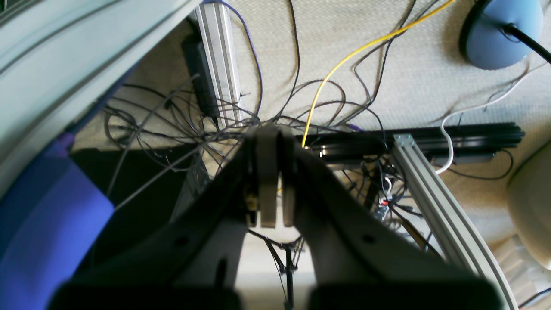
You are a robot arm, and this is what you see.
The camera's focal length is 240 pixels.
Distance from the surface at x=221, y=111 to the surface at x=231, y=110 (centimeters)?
3
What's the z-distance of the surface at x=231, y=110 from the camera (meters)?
0.63
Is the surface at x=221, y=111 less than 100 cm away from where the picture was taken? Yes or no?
yes
